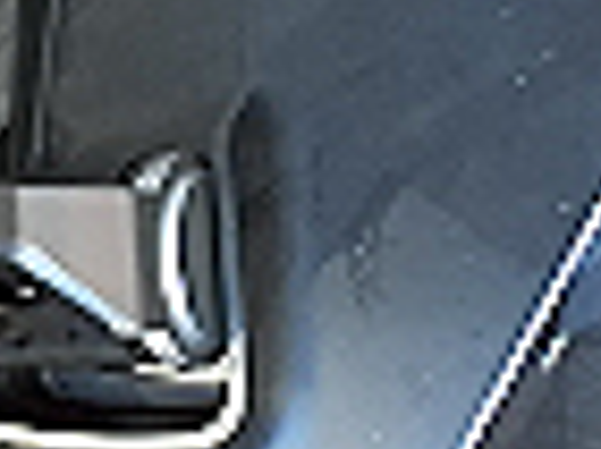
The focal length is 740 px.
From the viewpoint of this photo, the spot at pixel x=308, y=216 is 45.2 cm away.
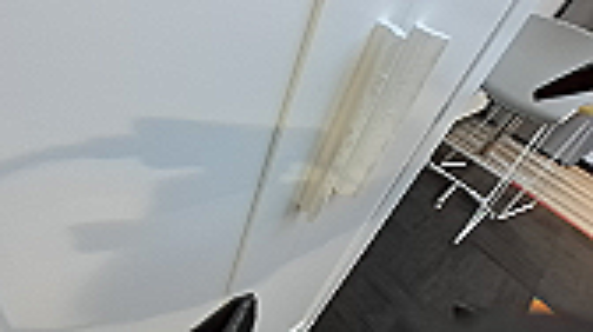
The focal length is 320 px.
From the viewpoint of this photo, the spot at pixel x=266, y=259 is 44.9 cm away.
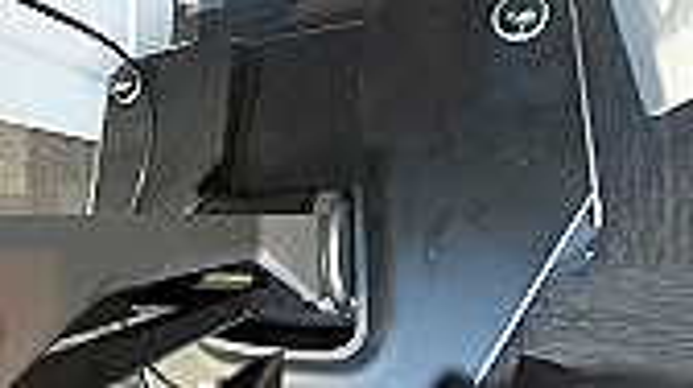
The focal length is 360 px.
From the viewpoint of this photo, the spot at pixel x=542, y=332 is 61.2 cm away.
